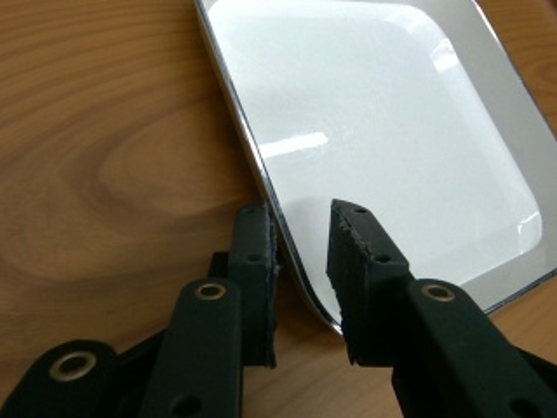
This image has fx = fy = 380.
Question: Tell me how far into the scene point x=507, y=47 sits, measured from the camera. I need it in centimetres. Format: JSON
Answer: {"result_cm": 23.1}

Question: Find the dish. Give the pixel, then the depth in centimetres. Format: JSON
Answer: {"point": [387, 112], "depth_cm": 16.8}

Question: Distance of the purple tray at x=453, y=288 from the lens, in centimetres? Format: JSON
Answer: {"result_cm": null}

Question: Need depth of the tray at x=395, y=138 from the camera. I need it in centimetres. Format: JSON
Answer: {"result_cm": 16.4}

